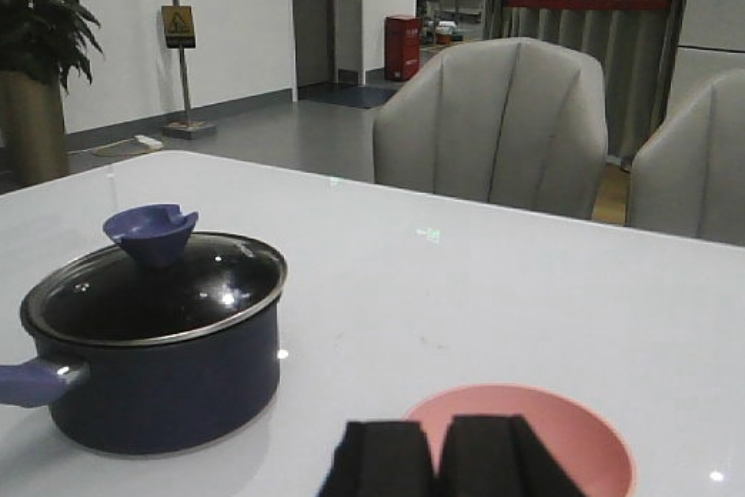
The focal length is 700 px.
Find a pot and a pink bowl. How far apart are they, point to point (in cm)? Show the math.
Pot: at (153, 330), depth ≈ 43.7 cm
Pink bowl: at (584, 444), depth ≈ 43.1 cm
Offset in the image plane ≈ 27.4 cm
Depth offset = 43.7 - 43.1 = 0.6 cm
Straight-line distance = sqrt(offset in the image plane^2 + depth offset^2) = sqrt(27.4^2 + 0.6^2) = 27.4 cm
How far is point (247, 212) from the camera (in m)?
0.924
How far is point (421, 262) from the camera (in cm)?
78.6
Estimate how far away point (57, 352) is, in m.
0.433
